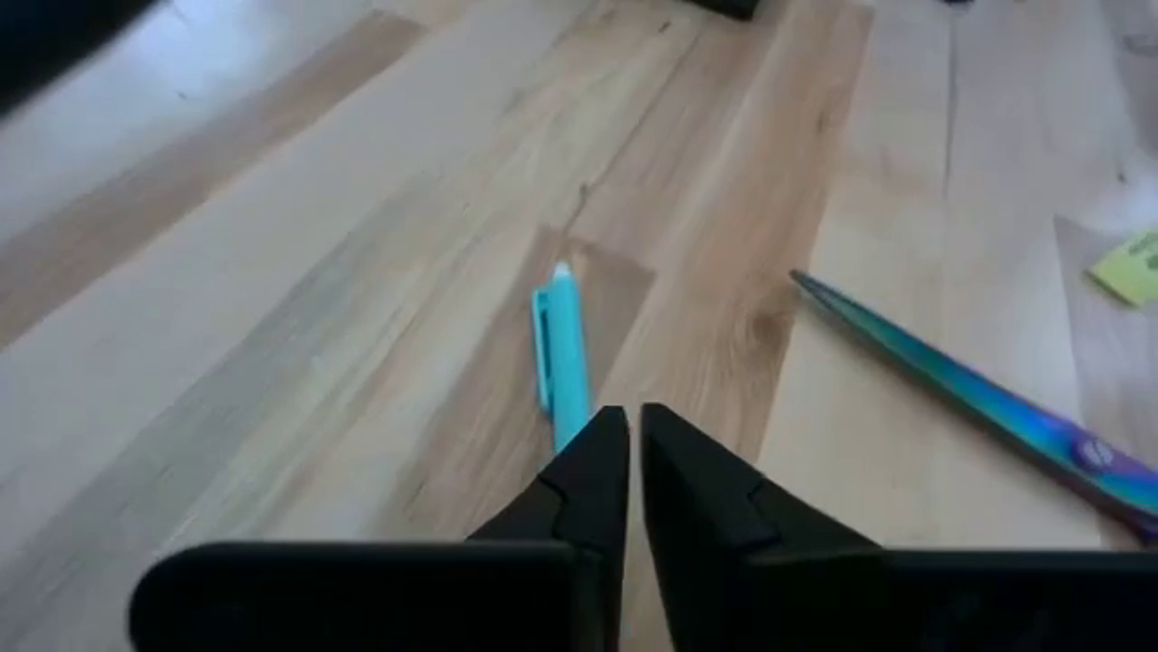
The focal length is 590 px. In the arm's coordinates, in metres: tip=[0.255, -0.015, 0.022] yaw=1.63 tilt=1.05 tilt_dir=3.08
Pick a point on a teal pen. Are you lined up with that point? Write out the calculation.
Teal pen: at (556, 306)
Going straight down, the gripper lands at: (598, 507)
Gap right in the image ≈ -0.012 m
Gap up in the image ≈ 0.056 m
Image right, in the arm's axes = (cos(yaw), sin(yaw)) = (cos(1.63), sin(1.63)) = (-0.059, 0.998)
Image up, in the arm's axes = (-sin(yaw), cos(yaw)) = (-0.998, -0.059)
Move = gap right · image right + gap up · image up = -0.012 · (-0.059, 0.998) + 0.056 · (-0.998, -0.059) = (-0.055, -0.015) m
Goal = tip + move = (0.255, -0.015) + (-0.055, -0.015) = (0.200, -0.030) m
Length of the move = √((-0.055)² + (-0.015)²) = 0.057 m
Lined up (within 0.02 m)? 0.057 ≥ 0.02, so no
